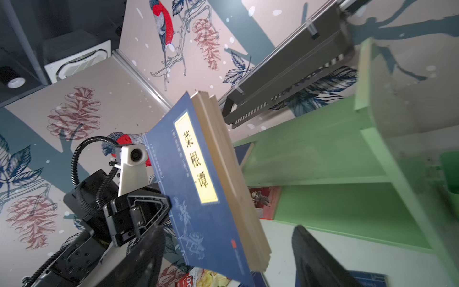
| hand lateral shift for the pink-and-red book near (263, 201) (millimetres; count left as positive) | -108 |
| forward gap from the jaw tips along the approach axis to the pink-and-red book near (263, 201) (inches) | 12.3 |
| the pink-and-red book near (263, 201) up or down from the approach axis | down |
